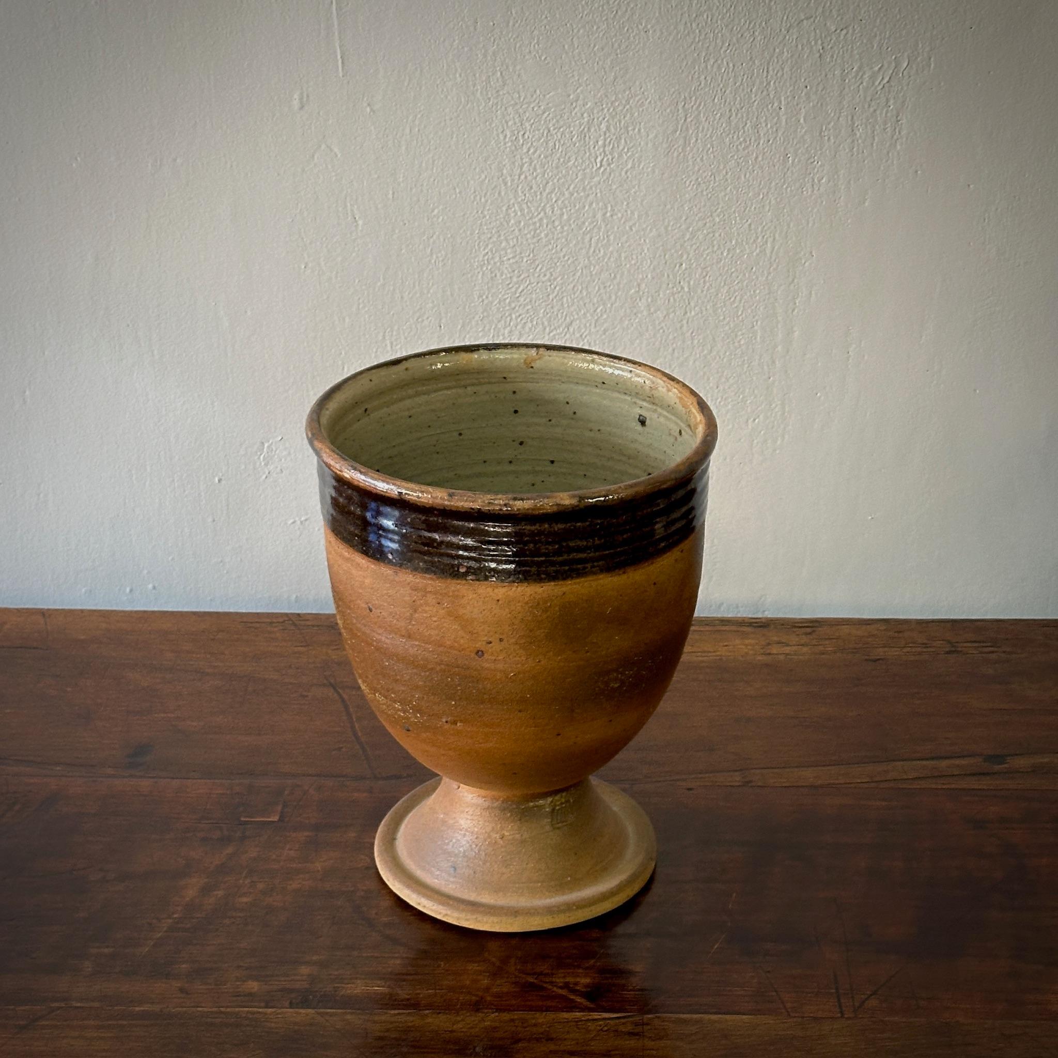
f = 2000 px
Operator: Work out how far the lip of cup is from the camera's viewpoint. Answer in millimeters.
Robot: 539 mm or so.
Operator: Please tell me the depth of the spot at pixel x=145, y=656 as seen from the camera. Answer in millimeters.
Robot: I'd say 633 mm.
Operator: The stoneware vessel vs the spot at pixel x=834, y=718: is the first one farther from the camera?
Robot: no
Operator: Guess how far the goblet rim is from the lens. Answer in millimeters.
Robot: The depth is 456 mm.
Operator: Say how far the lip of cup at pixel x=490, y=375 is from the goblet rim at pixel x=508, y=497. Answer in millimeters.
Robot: Roughly 90 mm.
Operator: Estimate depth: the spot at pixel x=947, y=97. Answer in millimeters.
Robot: Maybe 661 mm.
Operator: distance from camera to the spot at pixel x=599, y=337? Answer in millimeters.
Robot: It's about 702 mm away.
